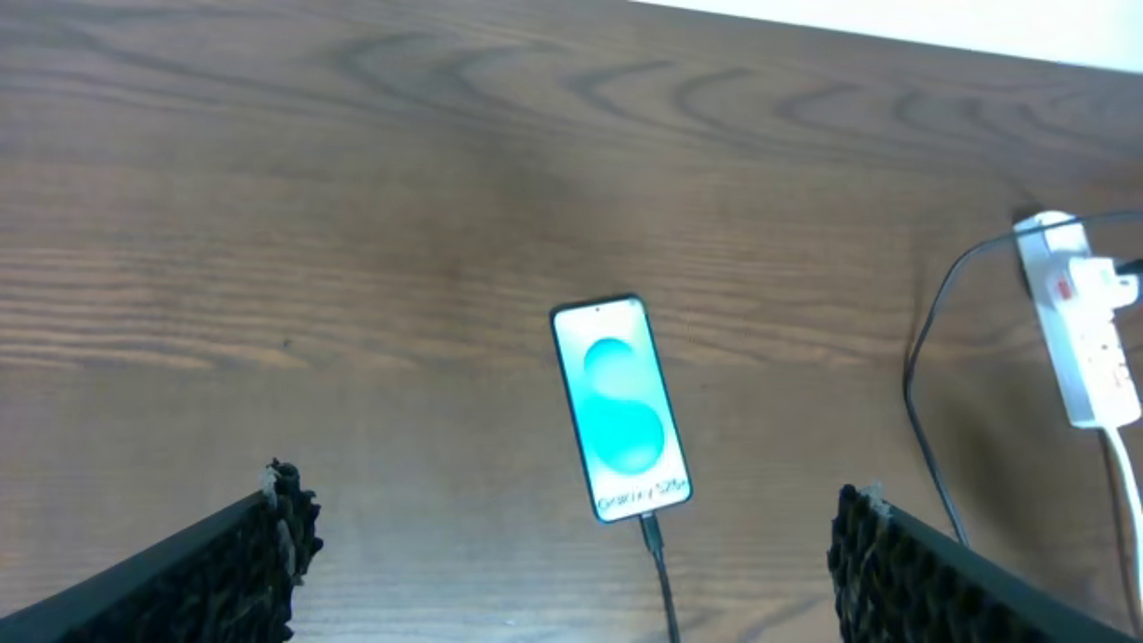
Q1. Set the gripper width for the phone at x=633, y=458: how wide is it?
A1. roughly 74 millimeters

